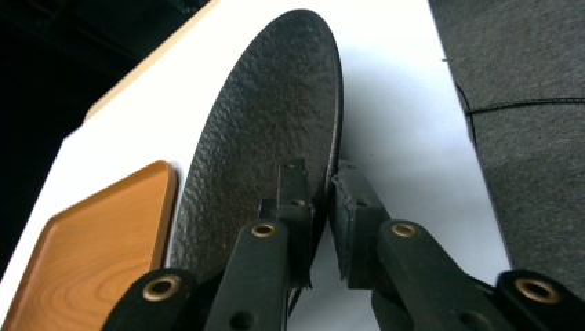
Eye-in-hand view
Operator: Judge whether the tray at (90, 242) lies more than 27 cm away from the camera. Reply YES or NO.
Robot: YES
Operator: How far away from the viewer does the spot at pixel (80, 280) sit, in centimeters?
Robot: 34.7 cm
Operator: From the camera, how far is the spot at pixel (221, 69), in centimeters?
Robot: 33.6 cm
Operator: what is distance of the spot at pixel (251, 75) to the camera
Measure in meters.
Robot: 0.192 m
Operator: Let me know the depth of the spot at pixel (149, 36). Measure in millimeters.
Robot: 1470 mm
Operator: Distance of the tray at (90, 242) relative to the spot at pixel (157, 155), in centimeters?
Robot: 14.5 cm
